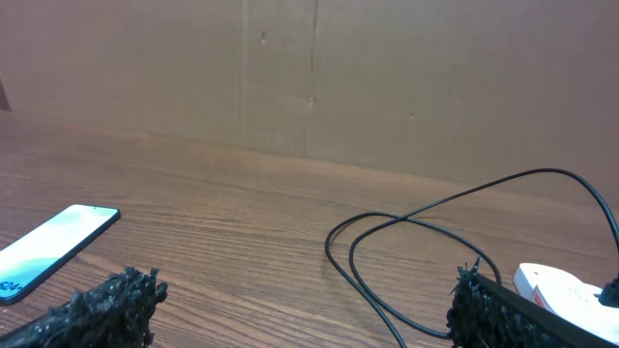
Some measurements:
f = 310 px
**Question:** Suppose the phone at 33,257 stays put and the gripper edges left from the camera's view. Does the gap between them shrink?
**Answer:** yes

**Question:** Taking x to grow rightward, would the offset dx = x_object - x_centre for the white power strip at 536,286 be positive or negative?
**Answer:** positive

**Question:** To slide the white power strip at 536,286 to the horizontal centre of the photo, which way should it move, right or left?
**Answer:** left

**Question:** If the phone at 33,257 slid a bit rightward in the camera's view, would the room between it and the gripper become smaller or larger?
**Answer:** smaller

